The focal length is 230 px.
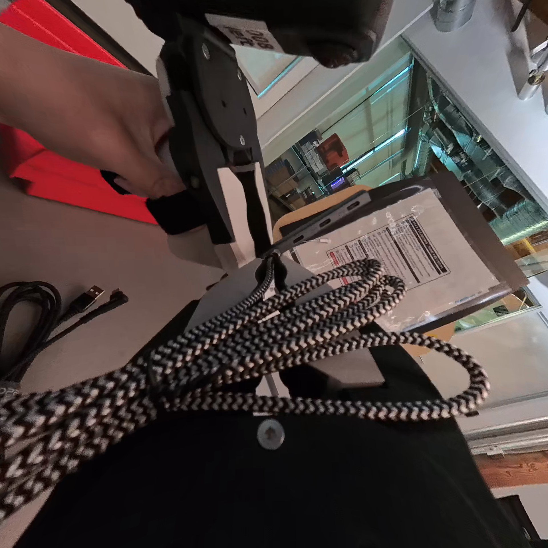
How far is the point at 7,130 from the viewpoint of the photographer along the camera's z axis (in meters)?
0.230

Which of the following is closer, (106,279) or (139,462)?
(139,462)

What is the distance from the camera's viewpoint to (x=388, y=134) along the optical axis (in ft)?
15.529

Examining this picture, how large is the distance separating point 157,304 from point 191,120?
0.275 meters

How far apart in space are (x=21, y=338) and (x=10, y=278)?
5.7 centimetres

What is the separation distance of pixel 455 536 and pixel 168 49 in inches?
6.77

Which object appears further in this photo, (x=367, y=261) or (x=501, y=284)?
(x=501, y=284)

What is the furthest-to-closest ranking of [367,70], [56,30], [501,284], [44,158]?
[367,70] > [501,284] > [56,30] > [44,158]

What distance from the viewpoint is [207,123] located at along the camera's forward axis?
0.371 feet

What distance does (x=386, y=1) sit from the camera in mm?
89

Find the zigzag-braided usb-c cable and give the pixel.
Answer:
(296, 326)

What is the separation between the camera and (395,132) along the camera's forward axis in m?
4.769

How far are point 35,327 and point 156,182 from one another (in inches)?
7.42

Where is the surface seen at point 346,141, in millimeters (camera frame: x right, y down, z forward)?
(1390, -2562, 4433)

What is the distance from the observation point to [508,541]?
0.040 meters

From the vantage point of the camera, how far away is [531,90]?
1956 millimetres

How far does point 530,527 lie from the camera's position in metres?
2.148

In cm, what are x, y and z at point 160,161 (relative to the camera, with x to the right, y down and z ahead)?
(-6.3, -6.3, 12.9)
